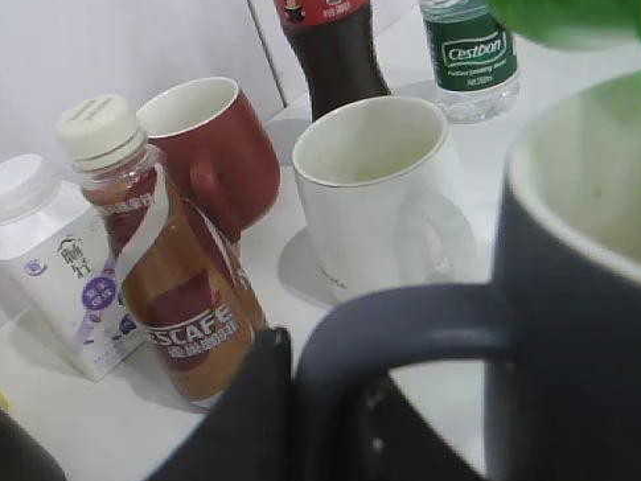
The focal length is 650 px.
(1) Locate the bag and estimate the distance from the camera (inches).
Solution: I'd need a view that shows the bag, and this one doesn't.
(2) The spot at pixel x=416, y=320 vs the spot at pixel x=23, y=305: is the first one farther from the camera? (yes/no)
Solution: no
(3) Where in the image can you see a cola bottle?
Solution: x=328, y=16
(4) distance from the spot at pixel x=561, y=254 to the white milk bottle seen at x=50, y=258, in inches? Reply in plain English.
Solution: In the real scene, the spot at pixel x=561, y=254 and the white milk bottle seen at x=50, y=258 are separated by 11.9 inches, point to point.
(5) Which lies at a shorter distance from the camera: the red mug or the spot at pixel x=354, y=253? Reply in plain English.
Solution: Measured from the camera, the closer of the red mug and the spot at pixel x=354, y=253 is the spot at pixel x=354, y=253.
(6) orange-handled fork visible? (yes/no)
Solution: no
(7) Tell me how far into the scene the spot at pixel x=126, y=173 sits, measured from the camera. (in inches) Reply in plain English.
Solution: The distance between the lens and the spot at pixel x=126, y=173 is 10.3 inches.
